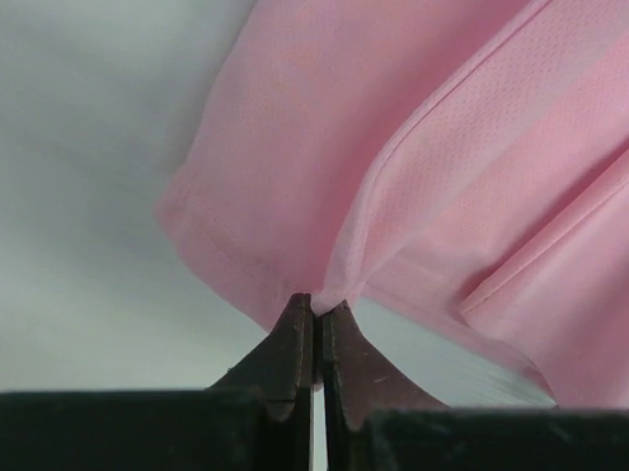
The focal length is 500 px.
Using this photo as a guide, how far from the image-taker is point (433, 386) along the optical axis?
235 millimetres

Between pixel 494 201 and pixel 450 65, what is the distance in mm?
54

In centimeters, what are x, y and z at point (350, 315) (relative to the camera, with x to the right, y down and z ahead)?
(0.9, 2.0, 12.2)

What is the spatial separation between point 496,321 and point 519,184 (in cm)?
5.9

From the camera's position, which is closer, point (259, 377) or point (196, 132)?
point (259, 377)

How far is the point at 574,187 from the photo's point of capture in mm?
178

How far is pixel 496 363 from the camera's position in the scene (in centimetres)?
22.7

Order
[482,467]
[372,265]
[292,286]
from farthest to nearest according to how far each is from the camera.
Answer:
1. [292,286]
2. [372,265]
3. [482,467]

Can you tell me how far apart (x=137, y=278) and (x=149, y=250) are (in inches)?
0.61

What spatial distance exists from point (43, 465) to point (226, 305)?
7.13 inches

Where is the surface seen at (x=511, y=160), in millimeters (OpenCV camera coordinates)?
(69, -26, 173)

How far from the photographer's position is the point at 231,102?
16.3 cm

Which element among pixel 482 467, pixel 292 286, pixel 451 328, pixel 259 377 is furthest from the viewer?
pixel 451 328

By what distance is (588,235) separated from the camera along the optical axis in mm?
185

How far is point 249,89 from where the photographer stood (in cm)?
16.0

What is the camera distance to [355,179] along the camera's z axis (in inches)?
6.64

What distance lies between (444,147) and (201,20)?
0.08m

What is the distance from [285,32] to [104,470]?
14.2 cm

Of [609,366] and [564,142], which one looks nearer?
[564,142]

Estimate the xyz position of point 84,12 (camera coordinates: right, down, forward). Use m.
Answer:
(-0.070, -0.068, 0.151)

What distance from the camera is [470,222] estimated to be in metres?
0.18

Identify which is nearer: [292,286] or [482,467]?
[482,467]

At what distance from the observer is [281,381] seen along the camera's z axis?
8.2cm
